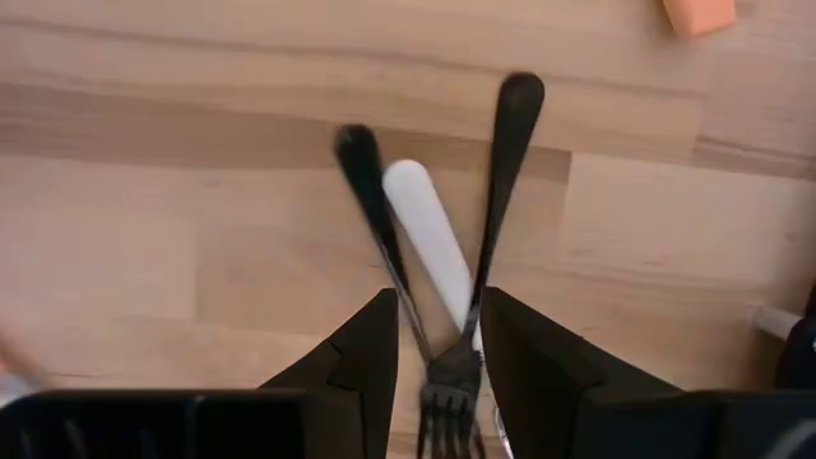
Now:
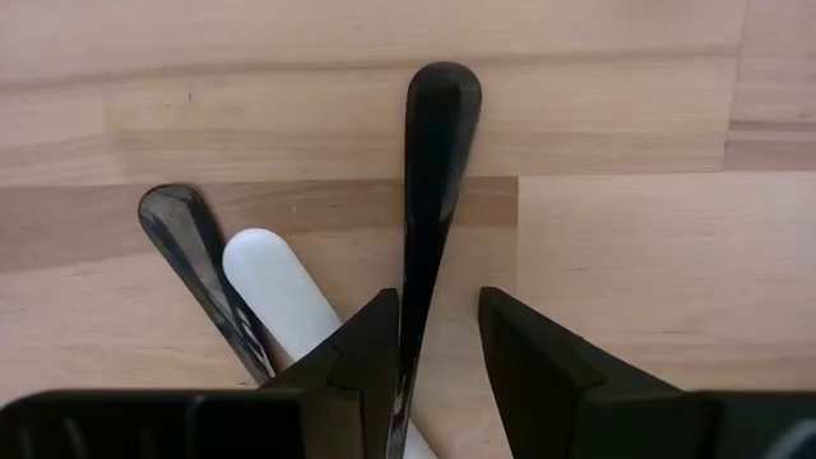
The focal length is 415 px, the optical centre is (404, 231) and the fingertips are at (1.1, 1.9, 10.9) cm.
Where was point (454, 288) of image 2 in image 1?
[521, 213]
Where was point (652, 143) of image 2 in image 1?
[650, 142]
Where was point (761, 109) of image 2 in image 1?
[715, 132]
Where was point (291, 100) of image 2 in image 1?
[438, 82]
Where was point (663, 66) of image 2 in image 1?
[662, 97]
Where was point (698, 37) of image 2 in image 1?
[683, 84]
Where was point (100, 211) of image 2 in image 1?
[304, 134]
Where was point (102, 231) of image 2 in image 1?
[303, 148]
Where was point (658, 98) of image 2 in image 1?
[657, 116]
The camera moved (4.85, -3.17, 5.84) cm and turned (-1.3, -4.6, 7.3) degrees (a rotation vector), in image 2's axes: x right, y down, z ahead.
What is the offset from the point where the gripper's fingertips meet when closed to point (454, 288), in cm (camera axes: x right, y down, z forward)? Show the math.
Same point in image 1: (521, 213)
Lens distortion: small
Without the rotation = (521, 213) rotated by (1.3, 4.6, -7.3) degrees = (554, 186)
Disparity in y = 186 - 288 = -102 px
Pixels from centre = 186 - 231 = -45 px
Depth = (focal length * move down - pixels from centre * move ahead) / disparity = (415 * (-3.17) - (-45) * 5.84) / (-102) = (-1315.55 - (-262.8)) / (-102) = -1052.75 / (-102) = 10.3 cm
Right of the camera = (x - centre x) * depth / focal length = (454 - 404) * 10.3 / 415 = 1.2 cm
Down from the camera = (y - centre y) * depth / focal length = (288 - 231) * 10.3 / 415 = 1.4 cm
Offset = (right, down, depth) - fingertips = (1.2, 1.4, 10.3) - (1.1, 1.9, 10.9) = (0.1, -0.5, -0.6) cm
If I closed now, would that point be between the fingertips? yes
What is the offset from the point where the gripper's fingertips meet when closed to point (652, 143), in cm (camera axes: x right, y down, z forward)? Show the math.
Same point in image 1: (650, 142)
Lens distortion: small
Without the rotation = (650, 142) rotated by (1.3, 4.6, -7.3) degrees = (684, 93)
Disparity in y = 93 - 143 = -50 px
Pixels from centre = 93 - 231 = -138 px
Depth = (focal length * move down - pixels from centre * move ahead) / disparity = (415 * (-3.17) - (-138) * 5.84) / (-50) = (-1315.55 - (-805.92)) / (-50) = -509.63 / (-50) = 10.2 cm
Right of the camera = (x - centre x) * depth / focal length = (652 - 404) * 10.2 / 415 = 6.1 cm
Down from the camera = (y - centre y) * depth / focal length = (143 - 231) * 10.2 / 415 = -2.2 cm
Offset = (right, down, depth) - fingertips = (6.1, -2.2, 10.2) - (1.1, 1.9, 10.9) = (5.0, -4.1, -0.7) cm
If I closed now, would that point be between the fingertips? no
